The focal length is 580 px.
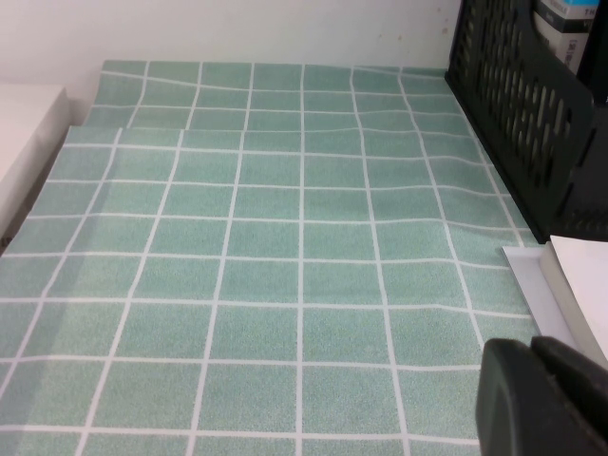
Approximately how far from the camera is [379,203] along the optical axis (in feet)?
1.391

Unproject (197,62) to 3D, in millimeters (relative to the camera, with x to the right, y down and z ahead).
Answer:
(-111, -176, 596)

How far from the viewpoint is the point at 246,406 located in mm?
288

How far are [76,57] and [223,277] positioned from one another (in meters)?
0.355

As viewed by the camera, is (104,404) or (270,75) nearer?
(104,404)

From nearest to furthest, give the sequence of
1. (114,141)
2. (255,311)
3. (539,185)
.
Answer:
(255,311) < (539,185) < (114,141)

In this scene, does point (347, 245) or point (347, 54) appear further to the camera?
point (347, 54)

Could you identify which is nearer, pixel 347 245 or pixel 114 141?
pixel 347 245

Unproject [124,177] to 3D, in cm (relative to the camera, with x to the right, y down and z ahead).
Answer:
(-13.8, -4.3, 44.4)

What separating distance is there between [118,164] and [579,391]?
419mm

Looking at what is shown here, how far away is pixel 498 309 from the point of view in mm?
343

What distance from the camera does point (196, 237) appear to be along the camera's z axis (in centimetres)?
39.1

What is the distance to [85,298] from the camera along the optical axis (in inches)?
13.57

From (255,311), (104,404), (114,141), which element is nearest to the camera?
(104,404)

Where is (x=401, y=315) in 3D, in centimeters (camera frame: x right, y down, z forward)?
(5.6, 4.8, 33.7)

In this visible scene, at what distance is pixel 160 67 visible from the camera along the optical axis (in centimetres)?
58.3

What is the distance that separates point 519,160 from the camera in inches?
17.03

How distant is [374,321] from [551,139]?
173 millimetres

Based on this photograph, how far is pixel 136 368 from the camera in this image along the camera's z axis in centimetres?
30.6

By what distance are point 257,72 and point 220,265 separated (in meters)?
0.289

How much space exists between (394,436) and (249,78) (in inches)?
16.20

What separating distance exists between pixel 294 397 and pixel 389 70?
418mm

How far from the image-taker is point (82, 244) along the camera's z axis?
382 mm
